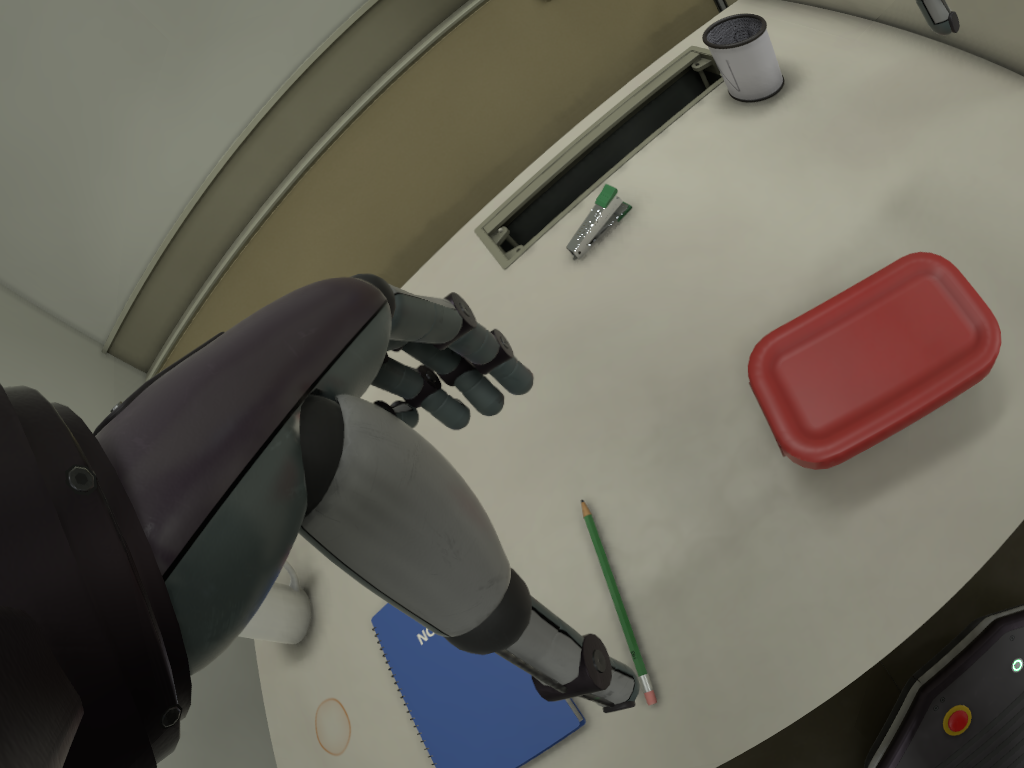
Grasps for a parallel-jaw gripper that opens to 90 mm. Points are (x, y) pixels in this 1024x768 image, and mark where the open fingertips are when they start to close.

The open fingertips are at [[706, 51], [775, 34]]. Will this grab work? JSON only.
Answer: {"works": true}

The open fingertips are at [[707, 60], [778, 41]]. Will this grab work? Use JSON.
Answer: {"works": true}

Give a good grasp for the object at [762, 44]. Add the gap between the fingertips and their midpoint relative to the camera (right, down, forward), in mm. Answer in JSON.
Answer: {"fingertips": [[707, 60], [777, 40]], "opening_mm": 90, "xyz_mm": [265, -384, 453]}

